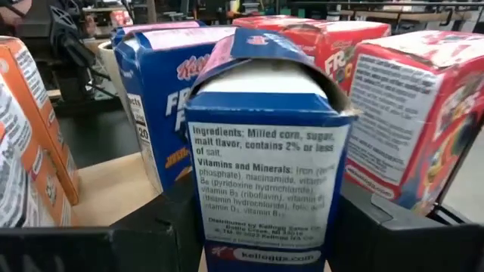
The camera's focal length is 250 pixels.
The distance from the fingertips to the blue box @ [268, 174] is 2 in.
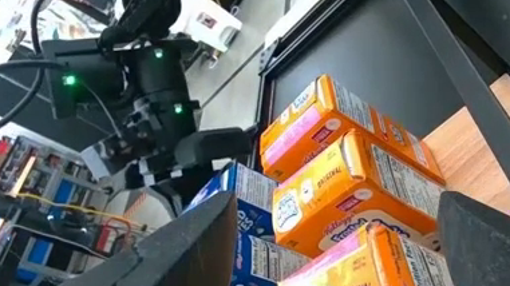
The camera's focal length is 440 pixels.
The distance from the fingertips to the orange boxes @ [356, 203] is 5 in.
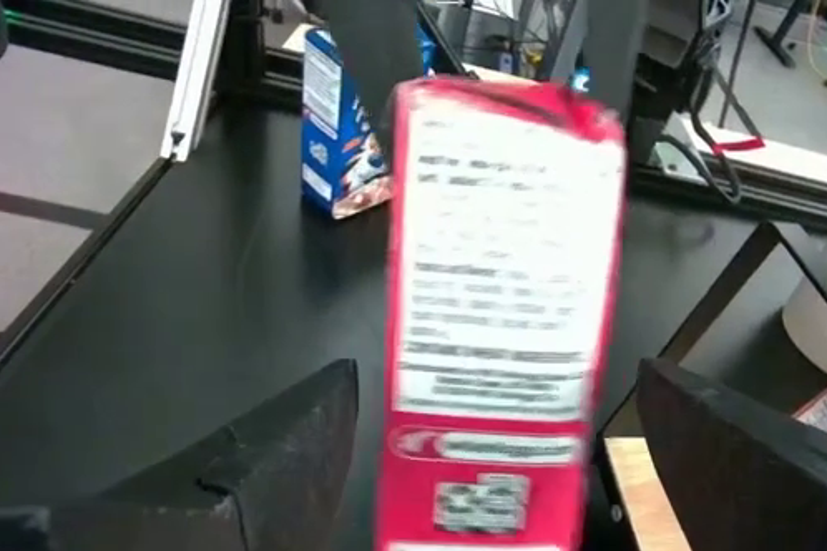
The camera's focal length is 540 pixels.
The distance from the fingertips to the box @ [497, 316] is 1 in.
